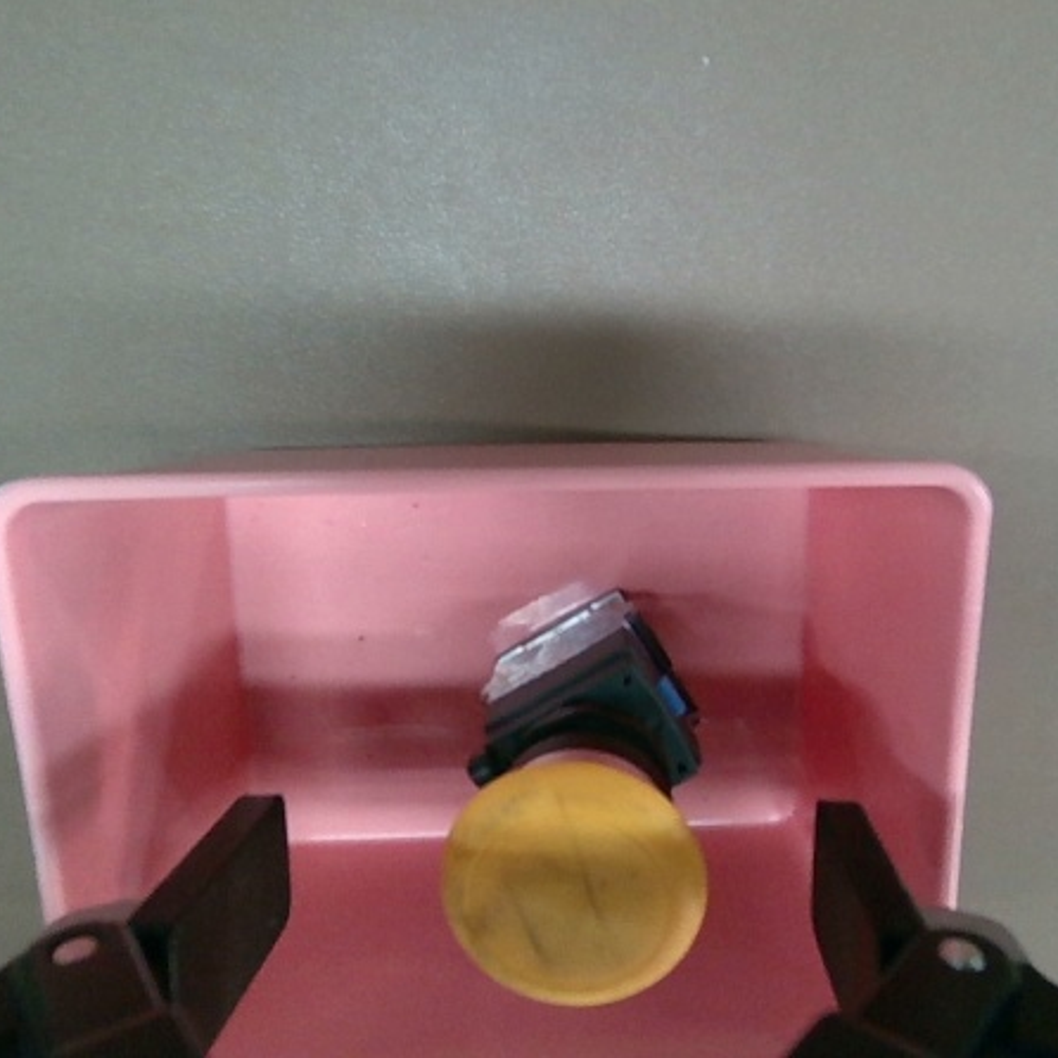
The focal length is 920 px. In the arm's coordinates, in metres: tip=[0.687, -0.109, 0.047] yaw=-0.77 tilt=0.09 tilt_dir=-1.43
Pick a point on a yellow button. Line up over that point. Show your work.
Yellow button: pixel (572, 888)
Spot straight below the gripper: (560, 826)
Gap right in the image: about 0.001 m
Gap up in the image: about 0.009 m (measured in the arm's xy plane; from this camera angle, the point appears below the landing spot)
Image right, in the arm's axes = (cos(yaw), sin(yaw)) = (cos(-0.77), sin(-0.77)) = (0.718, -0.696)
Image up, in the arm's axes = (-sin(yaw), cos(yaw)) = (0.696, 0.718)
Move = gap right * image right + gap up * image up = 0.001 * (0.718, -0.696) + 0.009 * (0.696, 0.718) = (0.007, 0.006) m
Target = tip + move = (0.687, -0.109) + (0.007, 0.006) = (0.694, -0.103) m
Length of the move = sqrt(0.007^2 + 0.006^2) = 0.009 m
Lined up already (within 0.02 m)? 0.009 < 0.02, so yes
